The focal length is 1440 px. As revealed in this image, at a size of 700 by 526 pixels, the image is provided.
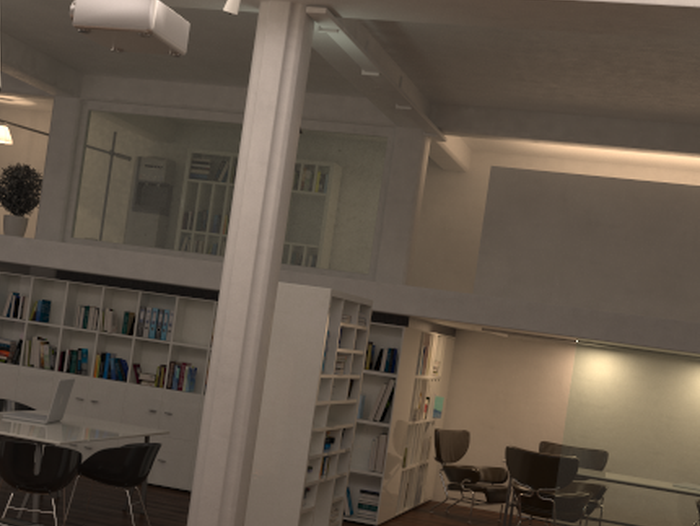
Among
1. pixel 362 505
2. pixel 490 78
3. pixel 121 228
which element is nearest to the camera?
pixel 490 78

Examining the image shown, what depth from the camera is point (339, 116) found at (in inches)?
739

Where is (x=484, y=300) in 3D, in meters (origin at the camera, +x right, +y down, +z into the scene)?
(1.55, 0.45, 17.30)

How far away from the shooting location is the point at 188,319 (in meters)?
18.9

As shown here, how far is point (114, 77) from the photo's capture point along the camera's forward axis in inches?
767

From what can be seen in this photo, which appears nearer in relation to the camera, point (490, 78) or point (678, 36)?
point (678, 36)

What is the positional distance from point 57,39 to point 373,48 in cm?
433

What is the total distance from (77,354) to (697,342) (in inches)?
304

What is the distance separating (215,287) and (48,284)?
276 cm

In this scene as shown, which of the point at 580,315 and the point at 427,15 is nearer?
the point at 427,15

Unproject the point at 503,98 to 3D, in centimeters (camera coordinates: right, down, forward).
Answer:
(179, -194, 1760)

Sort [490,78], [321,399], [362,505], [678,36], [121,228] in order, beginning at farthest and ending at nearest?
[121,228] > [362,505] > [490,78] > [321,399] > [678,36]

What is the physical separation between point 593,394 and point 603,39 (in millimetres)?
5015

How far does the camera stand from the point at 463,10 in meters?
11.9

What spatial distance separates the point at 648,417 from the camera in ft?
56.5

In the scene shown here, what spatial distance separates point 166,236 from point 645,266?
613 cm

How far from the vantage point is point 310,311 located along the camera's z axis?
45.3ft

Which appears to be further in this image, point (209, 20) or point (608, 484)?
point (608, 484)

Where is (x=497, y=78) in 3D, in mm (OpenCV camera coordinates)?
(1600, -2027, 16423)

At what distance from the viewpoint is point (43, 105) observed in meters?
23.2

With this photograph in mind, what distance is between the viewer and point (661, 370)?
56.5 feet

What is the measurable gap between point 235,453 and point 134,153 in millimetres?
8224

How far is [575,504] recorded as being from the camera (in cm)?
1730
